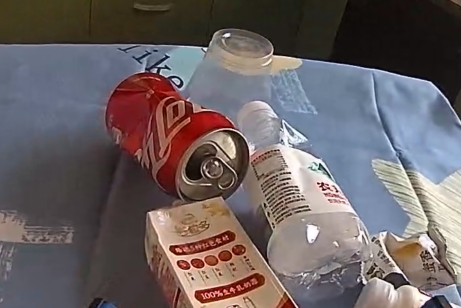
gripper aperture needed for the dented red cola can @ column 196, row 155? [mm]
49 mm

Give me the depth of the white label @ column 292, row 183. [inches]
9.9 in

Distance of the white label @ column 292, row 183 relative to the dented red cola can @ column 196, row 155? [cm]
5.9 cm

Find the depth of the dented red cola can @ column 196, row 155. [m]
0.250 m

